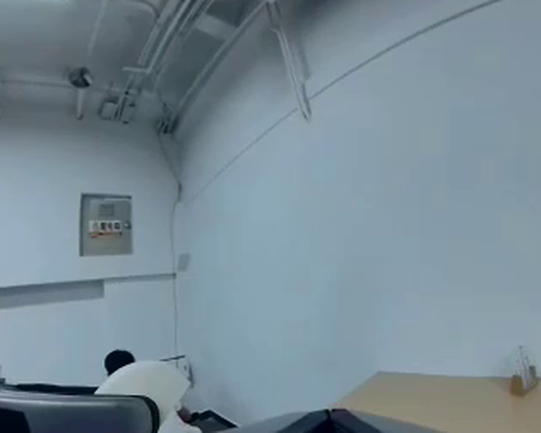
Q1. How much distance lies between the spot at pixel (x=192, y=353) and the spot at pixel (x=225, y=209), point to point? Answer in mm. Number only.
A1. 1390

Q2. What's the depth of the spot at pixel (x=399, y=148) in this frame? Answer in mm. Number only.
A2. 887

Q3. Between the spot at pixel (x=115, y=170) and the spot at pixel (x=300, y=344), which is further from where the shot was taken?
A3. spot at pixel (x=115, y=170)

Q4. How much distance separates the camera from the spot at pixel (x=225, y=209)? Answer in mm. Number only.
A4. 1842

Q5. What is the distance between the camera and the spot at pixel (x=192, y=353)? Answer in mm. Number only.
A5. 2196

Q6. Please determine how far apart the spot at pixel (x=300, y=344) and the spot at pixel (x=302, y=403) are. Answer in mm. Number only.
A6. 334

